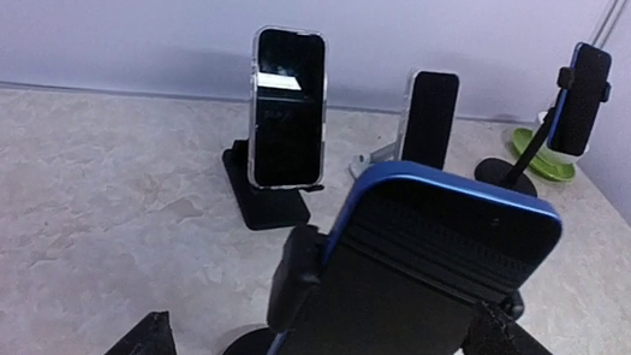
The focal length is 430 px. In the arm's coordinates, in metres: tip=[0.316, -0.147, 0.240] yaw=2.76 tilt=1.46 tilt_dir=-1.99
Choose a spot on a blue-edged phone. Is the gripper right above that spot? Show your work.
Blue-edged phone: at (427, 242)
Spot straight below the gripper: below the image
Offset right in the image: about 0.027 m
Offset up in the image: about 0.026 m
Image right, in the arm's axes = (cos(yaw), sin(yaw)) = (cos(2.76), sin(2.76)) = (-0.928, 0.372)
Image up, in the arm's axes = (-sin(yaw), cos(yaw)) = (-0.372, -0.928)
Move = offset right * image right + offset up * image up = 0.027 * (-0.928, 0.372) + 0.026 * (-0.372, -0.928) = (-0.035, -0.014) m
New position = tip + move = (0.316, -0.147) + (-0.035, -0.014) = (0.281, -0.161) m
Distance to move = sqrt((-0.035)^2 + (-0.014)^2) = 0.038 m
Lined up (within 0.02 m)? 0.038 >= 0.02, so no
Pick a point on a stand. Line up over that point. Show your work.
Stand: at (266, 207)
Spot straight below the gripper: below the image
Offset right in the image: about 0.014 m
Offset up in the image: about 0.263 m
Image right, in the arm's axes = (cos(yaw), sin(yaw)) = (cos(2.76), sin(2.76)) = (-0.928, 0.372)
Image up, in the arm's axes = (-sin(yaw), cos(yaw)) = (-0.372, -0.928)
Move = offset right * image right + offset up * image up = 0.014 * (-0.928, 0.372) + 0.263 * (-0.372, -0.928) = (-0.111, -0.239) m
New position = tip + move = (0.316, -0.147) + (-0.111, -0.239) = (0.205, -0.386) m
Distance to move = sqrt((-0.111)^2 + (-0.239)^2) = 0.264 m
Lined up before the move (within 0.02 m)? 0.264 >= 0.02, so no
